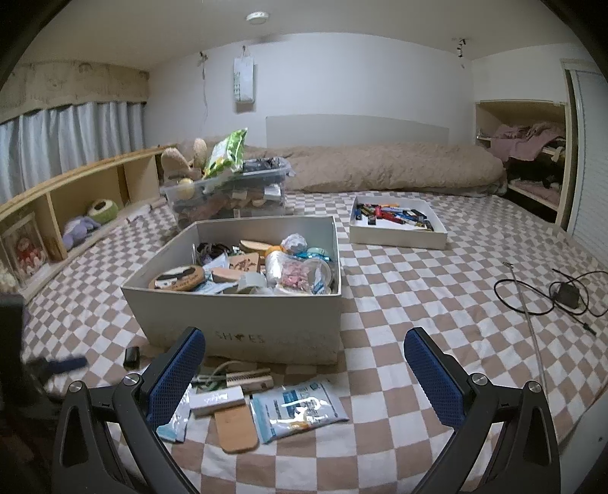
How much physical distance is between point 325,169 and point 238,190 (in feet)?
1.924

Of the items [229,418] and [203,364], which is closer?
[229,418]

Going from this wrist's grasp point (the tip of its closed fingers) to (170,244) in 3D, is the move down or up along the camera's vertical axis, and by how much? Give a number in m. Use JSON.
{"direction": "up", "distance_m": 0.068}

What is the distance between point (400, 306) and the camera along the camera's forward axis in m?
0.370

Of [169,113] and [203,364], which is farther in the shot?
[169,113]

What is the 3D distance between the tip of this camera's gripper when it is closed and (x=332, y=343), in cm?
14.7

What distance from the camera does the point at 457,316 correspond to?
32.9 cm

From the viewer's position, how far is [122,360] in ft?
0.845

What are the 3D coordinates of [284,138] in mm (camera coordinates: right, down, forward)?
(-129, -722, 1239)

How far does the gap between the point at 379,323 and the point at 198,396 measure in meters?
0.273

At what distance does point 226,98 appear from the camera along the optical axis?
43.52 inches

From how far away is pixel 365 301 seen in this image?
0.390m

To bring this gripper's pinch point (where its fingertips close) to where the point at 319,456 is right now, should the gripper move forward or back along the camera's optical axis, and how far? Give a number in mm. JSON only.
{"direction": "forward", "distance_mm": 41}

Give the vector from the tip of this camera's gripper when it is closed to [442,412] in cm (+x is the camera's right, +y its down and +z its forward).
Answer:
(5.1, 2.1, -6.4)

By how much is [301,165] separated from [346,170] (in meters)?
0.227

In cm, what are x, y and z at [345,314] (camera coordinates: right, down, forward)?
(6.2, 8.6, 36.5)

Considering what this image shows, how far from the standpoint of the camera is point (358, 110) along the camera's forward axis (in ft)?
3.758

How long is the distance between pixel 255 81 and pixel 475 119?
4.773ft

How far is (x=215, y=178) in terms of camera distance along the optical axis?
1.787 ft

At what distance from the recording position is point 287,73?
1.037 meters

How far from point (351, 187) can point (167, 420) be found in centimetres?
108.5

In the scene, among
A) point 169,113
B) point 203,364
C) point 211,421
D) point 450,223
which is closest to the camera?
point 211,421

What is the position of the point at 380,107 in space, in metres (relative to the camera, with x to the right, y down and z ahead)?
(0.440, -0.914, 1.126)

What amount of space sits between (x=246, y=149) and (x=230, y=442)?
4.330 ft

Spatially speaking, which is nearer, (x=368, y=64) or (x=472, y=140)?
(x=368, y=64)

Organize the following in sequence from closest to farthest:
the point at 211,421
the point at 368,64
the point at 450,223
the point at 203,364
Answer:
the point at 211,421
the point at 203,364
the point at 450,223
the point at 368,64

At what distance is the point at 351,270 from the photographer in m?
0.486
